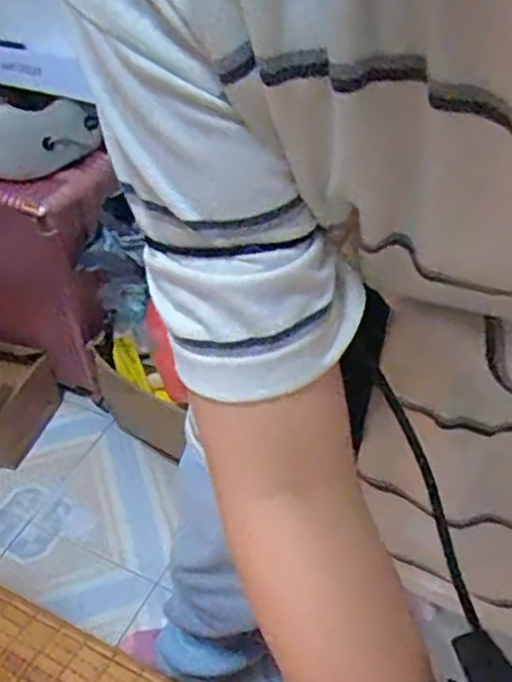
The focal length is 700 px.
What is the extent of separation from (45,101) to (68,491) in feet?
2.469

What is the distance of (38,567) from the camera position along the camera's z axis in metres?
1.283

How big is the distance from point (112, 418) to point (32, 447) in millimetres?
191

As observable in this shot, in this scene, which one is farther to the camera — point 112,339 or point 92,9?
point 112,339

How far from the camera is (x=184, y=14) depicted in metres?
0.221

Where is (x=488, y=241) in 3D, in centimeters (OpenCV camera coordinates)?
(8.3, -3.5, 26.3)

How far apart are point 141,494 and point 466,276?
124.6 centimetres

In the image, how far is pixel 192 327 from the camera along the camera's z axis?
0.289 m

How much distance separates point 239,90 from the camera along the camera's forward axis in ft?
0.751

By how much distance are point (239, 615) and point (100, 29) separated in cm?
63.3

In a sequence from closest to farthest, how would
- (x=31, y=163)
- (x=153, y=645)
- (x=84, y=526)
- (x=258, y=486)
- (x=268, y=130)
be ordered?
(x=268, y=130), (x=258, y=486), (x=153, y=645), (x=31, y=163), (x=84, y=526)

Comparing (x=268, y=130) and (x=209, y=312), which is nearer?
(x=268, y=130)

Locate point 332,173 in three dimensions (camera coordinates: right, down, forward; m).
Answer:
(0.027, -0.058, 0.257)

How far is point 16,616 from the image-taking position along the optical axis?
667mm

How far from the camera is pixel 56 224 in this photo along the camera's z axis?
49.34 inches

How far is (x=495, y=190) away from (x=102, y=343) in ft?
3.758

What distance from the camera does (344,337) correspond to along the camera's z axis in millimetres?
303

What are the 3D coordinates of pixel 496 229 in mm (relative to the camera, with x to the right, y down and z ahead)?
(84, -38, 257)

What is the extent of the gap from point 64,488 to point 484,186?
4.313 feet

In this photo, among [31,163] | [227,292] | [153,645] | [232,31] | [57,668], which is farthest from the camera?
[31,163]

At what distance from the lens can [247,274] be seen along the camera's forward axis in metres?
0.269

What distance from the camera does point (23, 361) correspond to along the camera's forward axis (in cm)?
145.1

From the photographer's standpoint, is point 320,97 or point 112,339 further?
point 112,339
